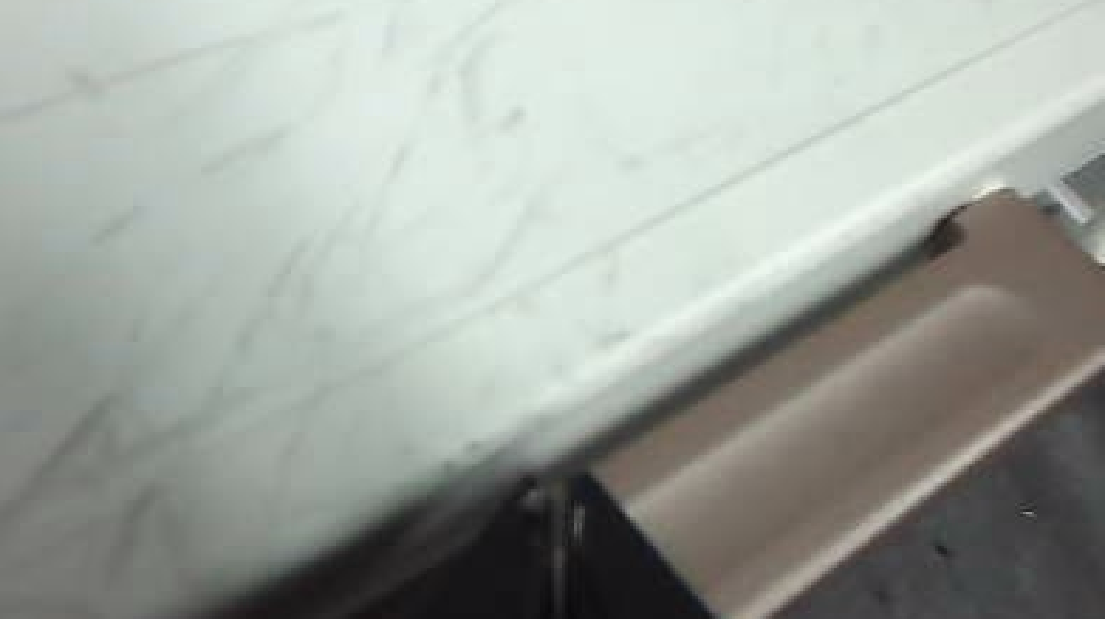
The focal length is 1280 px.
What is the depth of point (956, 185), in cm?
16.3
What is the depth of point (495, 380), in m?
0.129
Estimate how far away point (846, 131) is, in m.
0.159
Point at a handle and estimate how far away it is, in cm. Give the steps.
Pixel: (880, 408)
Edges: (824, 325), (942, 484)
Size in pixels = √((942 - 824)² + (484 - 325)²) = 198 px
Physical size ≈ 2.3 cm
Depth = focal length × physical size / size in pixels = 1280 × 2.3 / 198 = 14.9 cm
